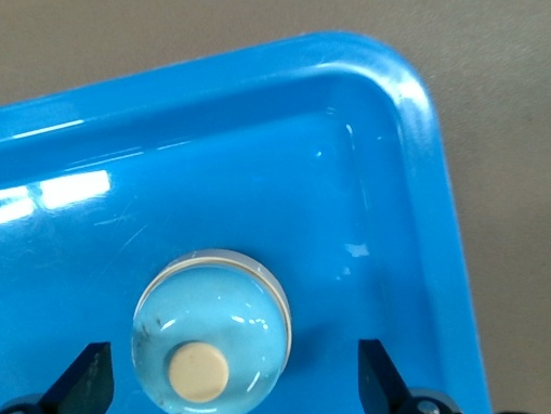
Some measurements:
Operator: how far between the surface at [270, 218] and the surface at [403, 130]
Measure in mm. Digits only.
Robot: 64
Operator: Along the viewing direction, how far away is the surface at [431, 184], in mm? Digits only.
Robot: 143
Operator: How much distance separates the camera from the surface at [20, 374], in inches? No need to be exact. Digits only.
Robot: 7
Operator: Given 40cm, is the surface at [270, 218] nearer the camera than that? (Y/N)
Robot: Y
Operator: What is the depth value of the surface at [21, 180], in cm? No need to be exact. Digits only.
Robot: 17
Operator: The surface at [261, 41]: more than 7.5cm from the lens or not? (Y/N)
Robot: Y
